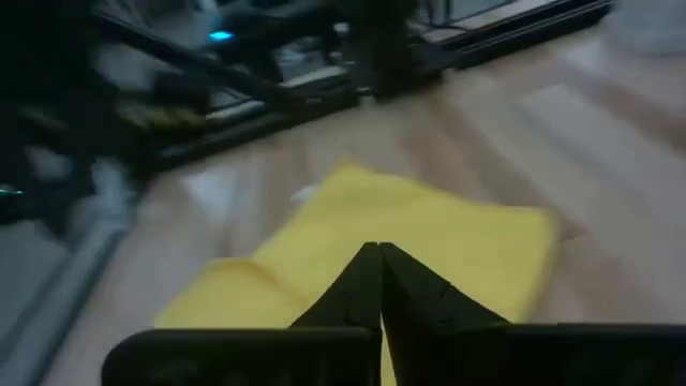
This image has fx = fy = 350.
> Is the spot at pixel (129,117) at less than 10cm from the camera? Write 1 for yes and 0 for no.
0
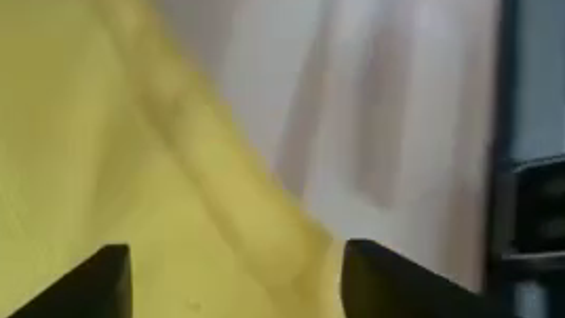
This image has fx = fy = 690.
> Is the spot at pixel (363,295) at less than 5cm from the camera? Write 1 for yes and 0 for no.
0
